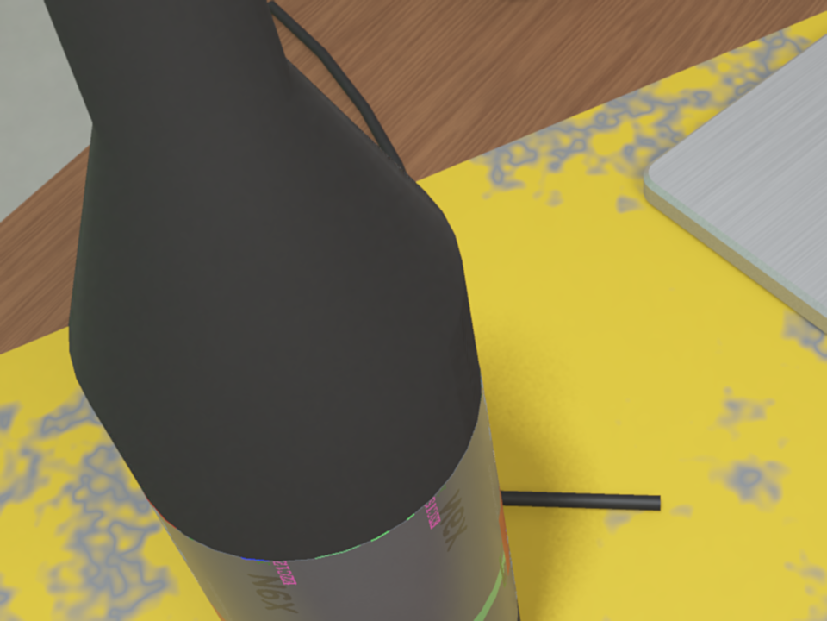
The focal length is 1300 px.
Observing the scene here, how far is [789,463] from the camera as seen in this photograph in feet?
1.366

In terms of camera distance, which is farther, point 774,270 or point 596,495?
point 774,270

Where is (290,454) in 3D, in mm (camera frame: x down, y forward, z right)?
(24, 222, -21)

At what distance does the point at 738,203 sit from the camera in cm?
46.8

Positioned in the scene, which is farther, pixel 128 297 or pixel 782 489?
pixel 782 489

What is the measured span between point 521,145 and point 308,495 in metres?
0.306

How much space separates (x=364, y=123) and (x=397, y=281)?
32.2 cm

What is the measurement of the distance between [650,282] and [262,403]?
275 millimetres

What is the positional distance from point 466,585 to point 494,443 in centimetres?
14.4

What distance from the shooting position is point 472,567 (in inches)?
11.46

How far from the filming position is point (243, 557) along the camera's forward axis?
0.253 metres

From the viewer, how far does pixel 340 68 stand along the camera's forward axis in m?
0.550

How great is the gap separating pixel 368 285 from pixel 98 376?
52 mm

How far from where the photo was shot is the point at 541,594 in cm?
40.1

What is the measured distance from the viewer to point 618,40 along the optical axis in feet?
1.786

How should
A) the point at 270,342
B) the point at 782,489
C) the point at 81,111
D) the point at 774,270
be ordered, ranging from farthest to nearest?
the point at 81,111 > the point at 774,270 > the point at 782,489 > the point at 270,342

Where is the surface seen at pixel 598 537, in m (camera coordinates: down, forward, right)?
(0.072, 0.410, 0.058)

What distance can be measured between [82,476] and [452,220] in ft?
0.544

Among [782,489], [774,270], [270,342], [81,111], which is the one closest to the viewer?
[270,342]

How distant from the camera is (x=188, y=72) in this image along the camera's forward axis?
18.2 centimetres

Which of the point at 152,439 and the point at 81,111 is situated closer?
the point at 152,439

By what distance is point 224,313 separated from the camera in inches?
8.18

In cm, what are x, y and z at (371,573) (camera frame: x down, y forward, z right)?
(5.3, 26.2, -0.8)
